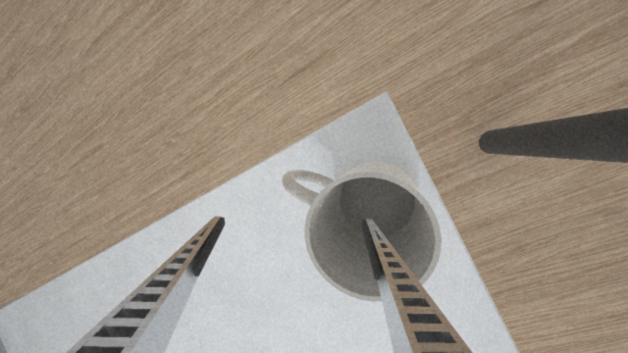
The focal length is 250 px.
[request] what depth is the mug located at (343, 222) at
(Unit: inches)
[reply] 9.4 inches
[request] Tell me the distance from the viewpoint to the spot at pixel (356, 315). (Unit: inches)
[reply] 10.3 inches
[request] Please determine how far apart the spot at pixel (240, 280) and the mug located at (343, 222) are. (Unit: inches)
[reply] 6.0 inches
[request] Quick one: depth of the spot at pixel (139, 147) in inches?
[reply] 56.4 inches
